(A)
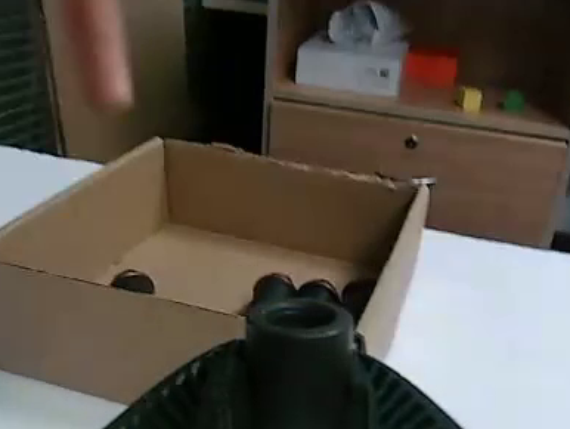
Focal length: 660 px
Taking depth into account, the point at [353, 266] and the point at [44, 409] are 17.6 centimeters apart.
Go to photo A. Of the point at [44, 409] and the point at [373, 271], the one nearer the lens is the point at [44, 409].
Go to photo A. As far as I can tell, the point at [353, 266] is 36.2 centimeters from the camera.
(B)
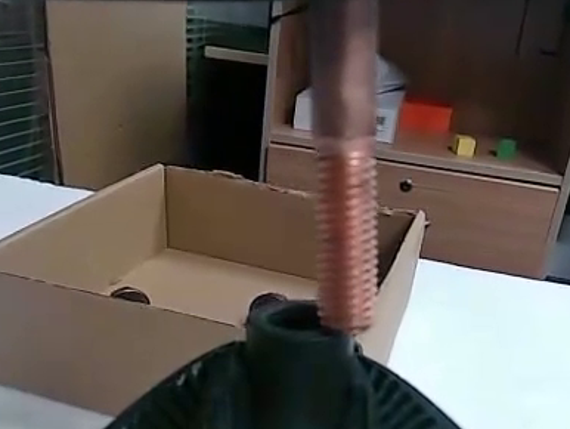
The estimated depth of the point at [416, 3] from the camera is 135.3 centimeters.
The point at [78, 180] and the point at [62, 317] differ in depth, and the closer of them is the point at [62, 317].
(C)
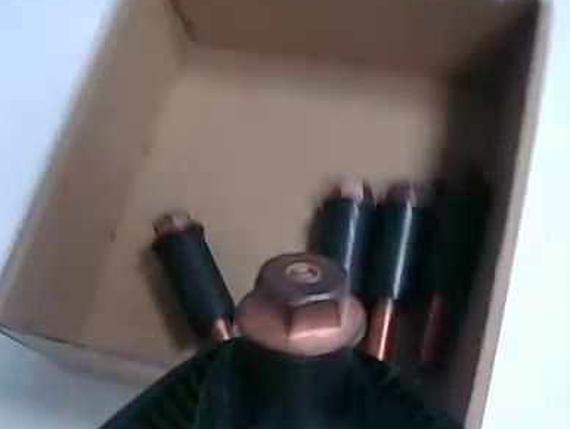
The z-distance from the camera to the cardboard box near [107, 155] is 25.6 centimeters.
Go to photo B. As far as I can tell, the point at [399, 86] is 135.0 centimeters from the camera.
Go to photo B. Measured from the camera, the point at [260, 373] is 12.3 centimeters away.
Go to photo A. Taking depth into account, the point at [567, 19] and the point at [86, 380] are 122.0 centimeters apart.
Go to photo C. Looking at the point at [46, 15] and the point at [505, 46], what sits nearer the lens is the point at [505, 46].
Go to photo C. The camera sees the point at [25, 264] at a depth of 21.6 centimeters.
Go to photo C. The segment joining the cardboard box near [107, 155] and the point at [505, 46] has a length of 15.5 centimeters.
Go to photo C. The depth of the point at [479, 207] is 23.5 centimeters.
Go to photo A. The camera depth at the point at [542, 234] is 115.6 centimeters.
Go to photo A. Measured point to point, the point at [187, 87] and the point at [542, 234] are 89.5 centimeters apart.
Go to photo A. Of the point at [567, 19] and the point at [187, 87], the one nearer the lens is the point at [567, 19].
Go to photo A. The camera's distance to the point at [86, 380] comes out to 24.9 centimeters.
